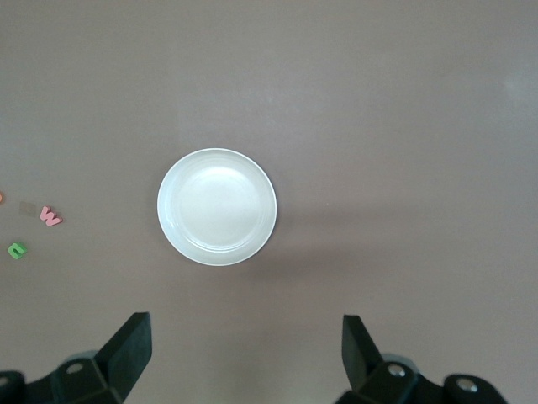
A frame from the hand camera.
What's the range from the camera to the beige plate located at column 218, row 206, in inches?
22.0 in
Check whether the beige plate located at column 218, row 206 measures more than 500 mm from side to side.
Nope
